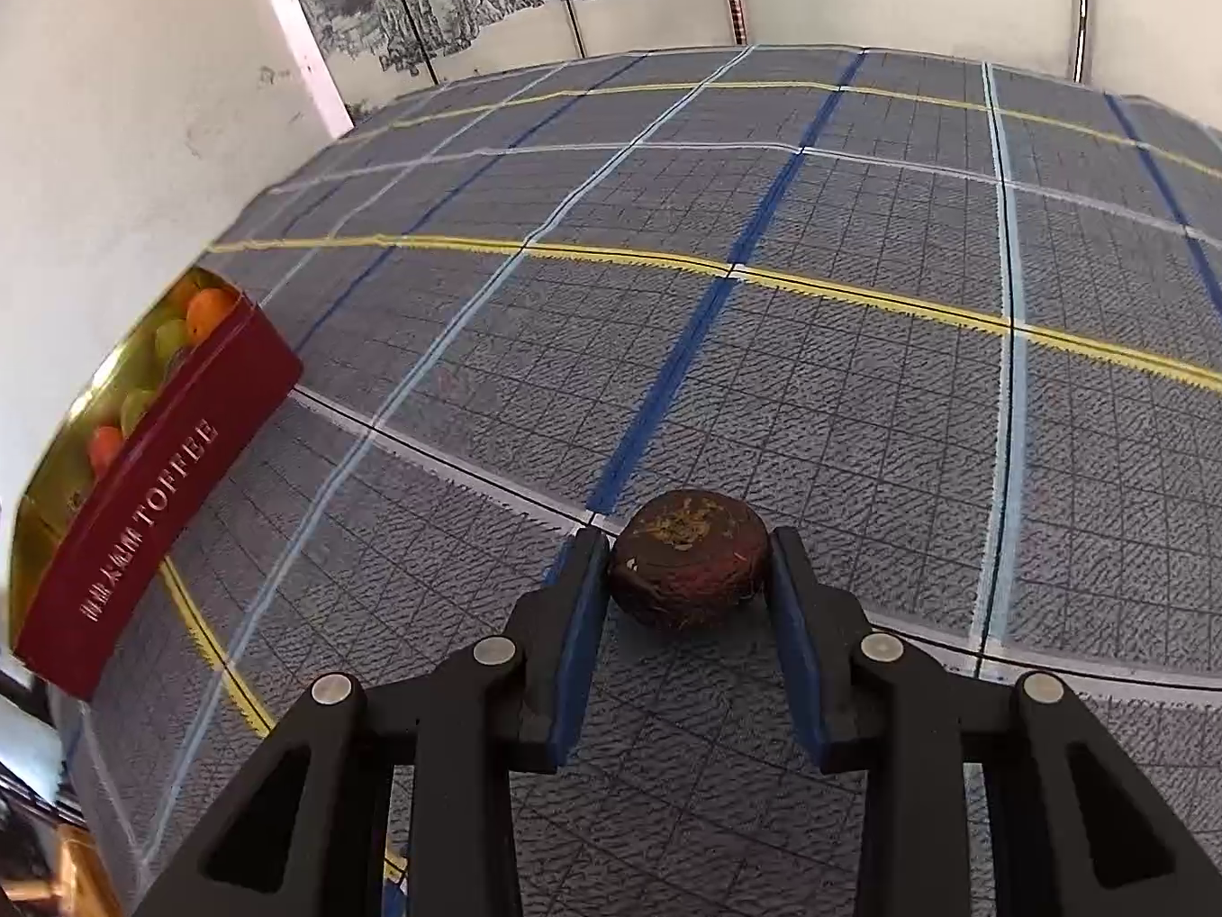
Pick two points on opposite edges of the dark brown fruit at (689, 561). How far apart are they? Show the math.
True span ~ 3.0 cm
Edges: (670, 628), (710, 491)
Span in the image = sqrt((710 - 670)**2 + (628 - 491)**2) = 143 px
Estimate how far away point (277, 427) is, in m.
0.20
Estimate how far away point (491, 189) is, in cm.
30.1
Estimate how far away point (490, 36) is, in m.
1.04
